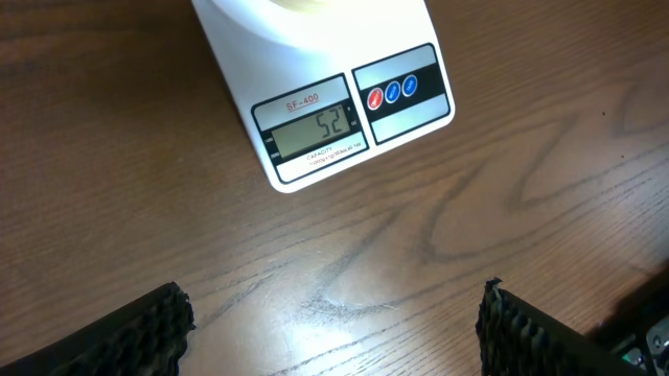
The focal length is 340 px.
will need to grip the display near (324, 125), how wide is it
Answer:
0.019 meters, roughly.
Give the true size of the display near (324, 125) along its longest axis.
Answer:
Roughly 0.051 meters at its longest.
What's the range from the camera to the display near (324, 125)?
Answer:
Maybe 0.230 meters.
